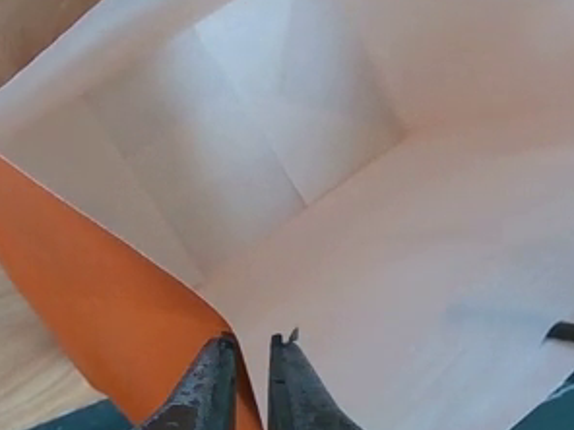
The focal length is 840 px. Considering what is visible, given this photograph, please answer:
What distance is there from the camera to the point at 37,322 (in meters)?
0.387

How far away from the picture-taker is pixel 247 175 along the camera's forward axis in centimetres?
38.4

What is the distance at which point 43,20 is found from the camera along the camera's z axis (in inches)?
15.14

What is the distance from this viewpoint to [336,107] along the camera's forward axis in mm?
392

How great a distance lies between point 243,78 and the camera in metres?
0.384

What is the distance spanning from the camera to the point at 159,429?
0.099 metres

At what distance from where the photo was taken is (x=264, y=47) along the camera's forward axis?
386 millimetres

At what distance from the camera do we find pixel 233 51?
384 mm
